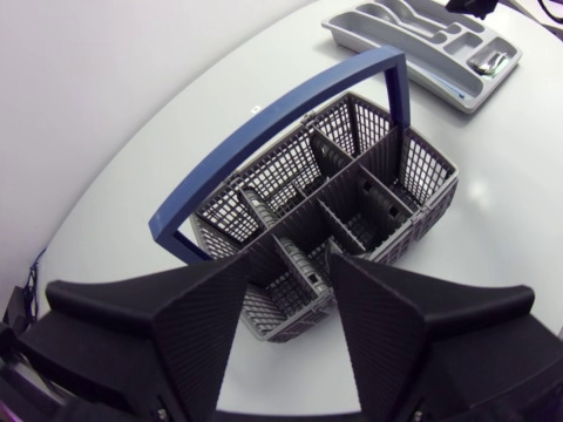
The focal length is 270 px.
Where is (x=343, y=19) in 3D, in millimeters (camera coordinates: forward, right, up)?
(460, 133, 418)

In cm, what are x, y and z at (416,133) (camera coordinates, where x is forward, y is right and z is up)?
(21.8, 12.7, 7.1)

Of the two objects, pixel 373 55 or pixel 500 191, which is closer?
pixel 373 55

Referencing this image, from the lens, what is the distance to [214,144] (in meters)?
0.464

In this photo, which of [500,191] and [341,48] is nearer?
[500,191]

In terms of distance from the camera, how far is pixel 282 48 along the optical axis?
0.542m

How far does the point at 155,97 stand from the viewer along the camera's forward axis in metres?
0.579

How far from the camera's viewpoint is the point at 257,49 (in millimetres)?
572

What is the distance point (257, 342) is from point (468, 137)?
0.408m

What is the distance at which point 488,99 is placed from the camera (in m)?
0.321

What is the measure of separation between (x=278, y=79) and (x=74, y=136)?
0.508 m

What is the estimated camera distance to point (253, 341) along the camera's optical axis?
302mm

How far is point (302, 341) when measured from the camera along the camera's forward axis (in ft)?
0.936

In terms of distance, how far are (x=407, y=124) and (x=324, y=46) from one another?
1.303ft

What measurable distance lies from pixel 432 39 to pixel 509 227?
1.286ft

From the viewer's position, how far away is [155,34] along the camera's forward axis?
1.529 ft

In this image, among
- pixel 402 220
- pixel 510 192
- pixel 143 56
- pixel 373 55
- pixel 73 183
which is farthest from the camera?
pixel 73 183
